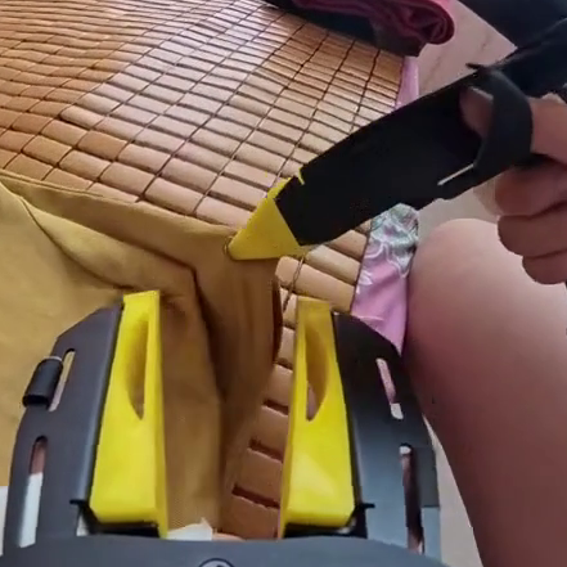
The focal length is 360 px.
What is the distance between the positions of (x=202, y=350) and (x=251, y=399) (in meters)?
0.033

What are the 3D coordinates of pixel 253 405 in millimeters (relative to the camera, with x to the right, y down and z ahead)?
(-13, 55, 158)

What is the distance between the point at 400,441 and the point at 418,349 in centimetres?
17.1

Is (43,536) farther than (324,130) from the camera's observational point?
No

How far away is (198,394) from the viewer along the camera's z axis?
0.157 meters

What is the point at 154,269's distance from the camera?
0.570 ft

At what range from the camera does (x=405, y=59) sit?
450mm

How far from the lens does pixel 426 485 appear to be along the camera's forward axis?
0.069 metres

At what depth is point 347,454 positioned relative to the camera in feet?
0.238

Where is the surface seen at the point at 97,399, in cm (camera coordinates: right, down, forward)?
(-4.2, 2.7, 7.3)

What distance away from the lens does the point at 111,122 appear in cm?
24.3

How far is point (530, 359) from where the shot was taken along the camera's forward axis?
0.175m

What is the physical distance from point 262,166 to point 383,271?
0.112 m

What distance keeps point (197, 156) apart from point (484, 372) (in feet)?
0.760

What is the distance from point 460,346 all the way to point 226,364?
0.470 feet

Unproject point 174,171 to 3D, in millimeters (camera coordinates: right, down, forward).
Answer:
(-72, -76, 230)

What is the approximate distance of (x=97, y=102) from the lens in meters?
0.253

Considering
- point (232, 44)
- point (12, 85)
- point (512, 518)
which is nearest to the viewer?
point (512, 518)

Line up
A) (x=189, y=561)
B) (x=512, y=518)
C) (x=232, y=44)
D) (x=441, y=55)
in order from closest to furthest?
(x=189, y=561) < (x=512, y=518) < (x=232, y=44) < (x=441, y=55)

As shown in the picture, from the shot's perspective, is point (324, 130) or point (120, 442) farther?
point (324, 130)

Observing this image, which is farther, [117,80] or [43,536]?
[117,80]

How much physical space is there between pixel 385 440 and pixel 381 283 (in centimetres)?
16.6

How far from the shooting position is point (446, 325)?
0.728 feet
